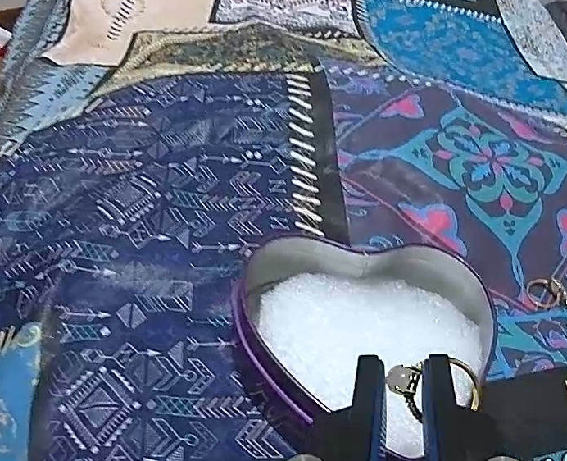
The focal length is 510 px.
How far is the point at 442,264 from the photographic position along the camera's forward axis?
208 mm

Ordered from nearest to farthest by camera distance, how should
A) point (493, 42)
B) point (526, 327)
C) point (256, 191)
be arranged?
point (526, 327)
point (256, 191)
point (493, 42)

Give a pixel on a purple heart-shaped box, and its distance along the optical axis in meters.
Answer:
(274,364), 0.161 meters

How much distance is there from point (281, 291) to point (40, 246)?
12.5 cm

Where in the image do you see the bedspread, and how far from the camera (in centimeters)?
(208,175), 26.2 centimeters

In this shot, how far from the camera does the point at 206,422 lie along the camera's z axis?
17.3cm

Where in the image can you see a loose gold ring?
(543, 292)

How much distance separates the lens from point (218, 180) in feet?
0.859

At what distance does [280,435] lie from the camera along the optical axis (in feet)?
0.566

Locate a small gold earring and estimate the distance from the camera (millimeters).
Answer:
(405,382), 160 millimeters

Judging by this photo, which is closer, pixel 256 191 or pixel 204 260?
pixel 204 260

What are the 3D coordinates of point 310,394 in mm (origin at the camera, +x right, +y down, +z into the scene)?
(7, 52, 154)

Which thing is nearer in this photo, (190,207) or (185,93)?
(190,207)

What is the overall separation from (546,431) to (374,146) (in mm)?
177

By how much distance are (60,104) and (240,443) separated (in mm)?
274

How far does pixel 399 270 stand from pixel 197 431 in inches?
4.23

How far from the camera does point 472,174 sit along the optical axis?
269 millimetres

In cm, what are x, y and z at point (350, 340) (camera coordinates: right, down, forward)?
(2.4, 4.1, 18.5)

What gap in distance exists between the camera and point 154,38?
0.447 meters

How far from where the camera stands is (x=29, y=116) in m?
0.332

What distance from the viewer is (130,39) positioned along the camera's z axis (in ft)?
1.529
